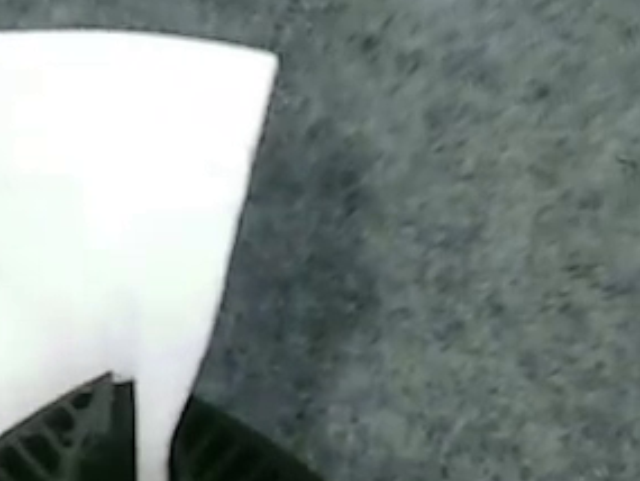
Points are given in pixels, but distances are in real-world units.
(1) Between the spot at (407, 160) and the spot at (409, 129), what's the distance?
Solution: approximately 0.004 m
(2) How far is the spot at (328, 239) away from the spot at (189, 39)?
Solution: approximately 0.034 m
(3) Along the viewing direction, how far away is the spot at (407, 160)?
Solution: approximately 0.146 m
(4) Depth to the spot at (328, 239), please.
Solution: approximately 0.145 m
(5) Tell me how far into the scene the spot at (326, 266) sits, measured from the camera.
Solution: approximately 0.145 m
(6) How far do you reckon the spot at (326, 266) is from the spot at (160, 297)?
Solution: approximately 0.026 m
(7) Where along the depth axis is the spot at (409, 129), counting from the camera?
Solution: approximately 0.146 m
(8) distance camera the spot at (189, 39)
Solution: approximately 0.135 m
